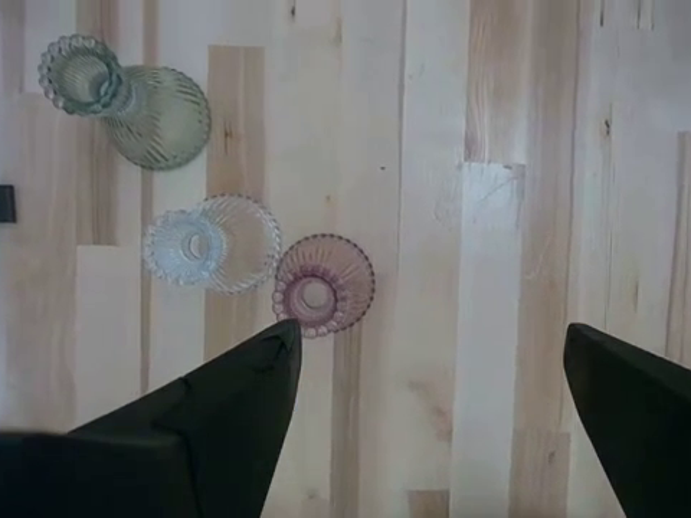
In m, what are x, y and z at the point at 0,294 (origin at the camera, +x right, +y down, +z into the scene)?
(-0.232, 0.024, 0.338)

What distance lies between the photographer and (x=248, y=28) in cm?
32.2

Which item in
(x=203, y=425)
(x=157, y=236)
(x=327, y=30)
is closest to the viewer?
(x=203, y=425)

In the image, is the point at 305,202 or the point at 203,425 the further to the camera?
the point at 305,202

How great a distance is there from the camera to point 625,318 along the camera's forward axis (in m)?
0.32

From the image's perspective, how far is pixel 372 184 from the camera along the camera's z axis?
323 mm

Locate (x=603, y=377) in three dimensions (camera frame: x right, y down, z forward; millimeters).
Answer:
(49, 23, 84)

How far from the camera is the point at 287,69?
12.69 inches

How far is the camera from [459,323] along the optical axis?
32.3cm

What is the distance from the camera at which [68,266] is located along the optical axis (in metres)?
0.34

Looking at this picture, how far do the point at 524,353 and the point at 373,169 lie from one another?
16.9cm

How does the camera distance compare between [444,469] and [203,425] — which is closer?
[203,425]

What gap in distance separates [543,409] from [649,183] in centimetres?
17.9

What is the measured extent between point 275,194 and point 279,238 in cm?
3.0

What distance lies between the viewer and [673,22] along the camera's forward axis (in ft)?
1.01

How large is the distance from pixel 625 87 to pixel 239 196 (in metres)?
0.28

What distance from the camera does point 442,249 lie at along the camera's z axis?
322mm

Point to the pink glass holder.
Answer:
[324, 282]
